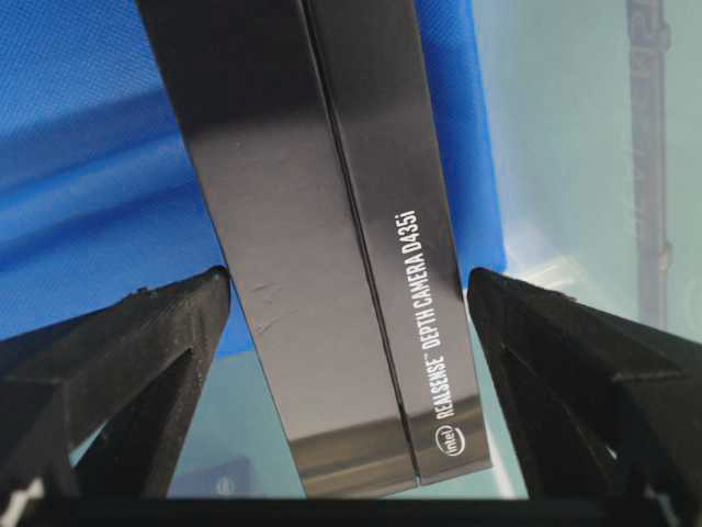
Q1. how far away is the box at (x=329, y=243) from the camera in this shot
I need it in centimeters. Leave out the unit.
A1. 16.0

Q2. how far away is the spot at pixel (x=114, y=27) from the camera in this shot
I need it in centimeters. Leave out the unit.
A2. 21.7

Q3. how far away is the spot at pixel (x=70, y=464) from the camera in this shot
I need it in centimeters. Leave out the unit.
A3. 9.4

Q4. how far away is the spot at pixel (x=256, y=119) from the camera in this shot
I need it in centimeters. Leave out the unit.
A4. 14.5

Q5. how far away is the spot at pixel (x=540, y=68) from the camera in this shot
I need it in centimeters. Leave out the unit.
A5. 23.7

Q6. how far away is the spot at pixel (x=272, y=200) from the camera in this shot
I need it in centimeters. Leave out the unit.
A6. 15.4

